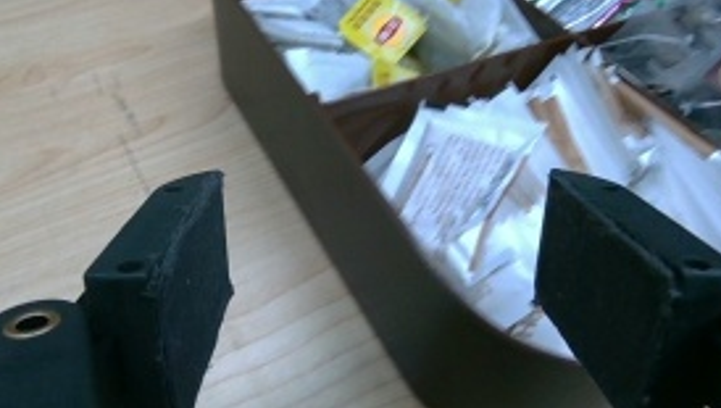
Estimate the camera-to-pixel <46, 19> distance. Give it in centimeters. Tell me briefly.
The camera is separated from pixel <46, 19> by 30.9 centimetres.
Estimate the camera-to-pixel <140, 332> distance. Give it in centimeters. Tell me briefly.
The camera is separated from pixel <140, 332> by 7.3 centimetres.
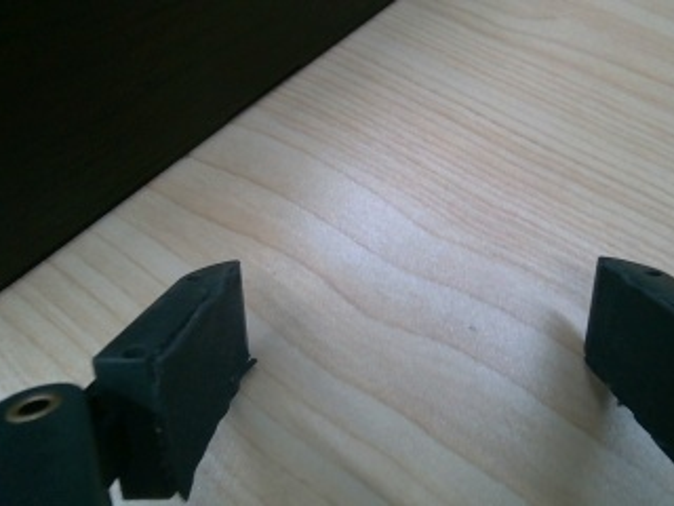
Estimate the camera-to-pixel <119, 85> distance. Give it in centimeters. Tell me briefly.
The camera is separated from pixel <119, 85> by 10.7 centimetres.
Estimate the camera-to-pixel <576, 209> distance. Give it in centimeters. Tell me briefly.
The camera is separated from pixel <576, 209> by 11.5 centimetres.
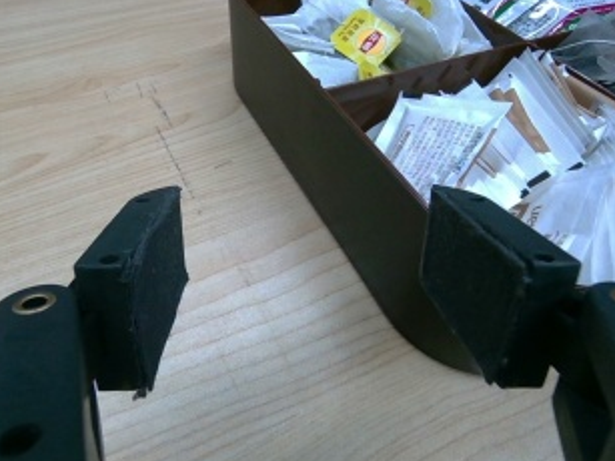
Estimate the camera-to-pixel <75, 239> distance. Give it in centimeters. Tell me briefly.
The camera is separated from pixel <75, 239> by 19.1 centimetres.
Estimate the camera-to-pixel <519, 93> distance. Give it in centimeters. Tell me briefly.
The camera is separated from pixel <519, 93> by 20.6 centimetres.
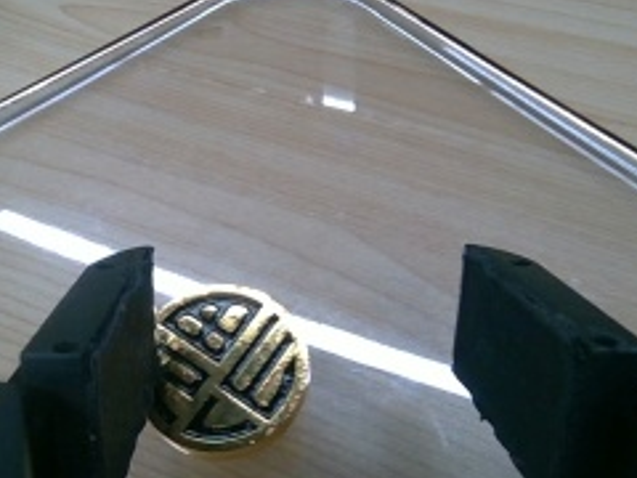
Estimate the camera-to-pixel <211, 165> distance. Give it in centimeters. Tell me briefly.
The camera is separated from pixel <211, 165> by 17.0 centimetres.
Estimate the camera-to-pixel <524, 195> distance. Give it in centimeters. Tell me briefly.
The camera is separated from pixel <524, 195> by 16.6 centimetres.
